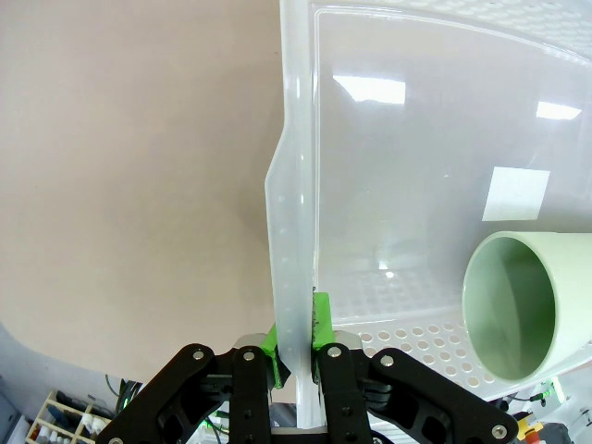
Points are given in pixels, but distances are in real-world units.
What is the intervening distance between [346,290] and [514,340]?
123 millimetres

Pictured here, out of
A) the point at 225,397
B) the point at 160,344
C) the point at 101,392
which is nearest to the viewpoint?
the point at 225,397

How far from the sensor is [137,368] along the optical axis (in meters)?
0.314

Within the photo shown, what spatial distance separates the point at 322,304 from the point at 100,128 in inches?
6.95

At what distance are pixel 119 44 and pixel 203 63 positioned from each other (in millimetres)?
57

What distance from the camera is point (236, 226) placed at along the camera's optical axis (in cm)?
21.7

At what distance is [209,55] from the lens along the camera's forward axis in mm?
164

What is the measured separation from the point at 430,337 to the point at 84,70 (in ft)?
0.955

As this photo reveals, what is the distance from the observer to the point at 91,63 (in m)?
0.165

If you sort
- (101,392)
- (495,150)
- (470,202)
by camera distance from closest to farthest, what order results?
(495,150)
(470,202)
(101,392)

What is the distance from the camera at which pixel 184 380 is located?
0.091 m

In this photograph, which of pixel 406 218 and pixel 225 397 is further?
pixel 406 218

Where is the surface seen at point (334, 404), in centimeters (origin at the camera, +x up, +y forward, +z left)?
(-4.7, 8.0, -1.0)

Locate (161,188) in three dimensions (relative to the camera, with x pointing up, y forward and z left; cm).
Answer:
(2.5, 20.6, 8.8)

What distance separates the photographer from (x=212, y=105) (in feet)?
0.586

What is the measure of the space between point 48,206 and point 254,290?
182mm

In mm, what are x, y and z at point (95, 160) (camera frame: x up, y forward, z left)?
(45, 198, 136)

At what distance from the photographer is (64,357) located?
1.078 ft

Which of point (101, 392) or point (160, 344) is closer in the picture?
point (160, 344)

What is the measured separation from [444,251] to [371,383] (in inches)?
5.87

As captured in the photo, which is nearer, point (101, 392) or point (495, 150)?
point (495, 150)

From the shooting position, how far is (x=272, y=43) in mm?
160

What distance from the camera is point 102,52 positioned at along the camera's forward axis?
162mm
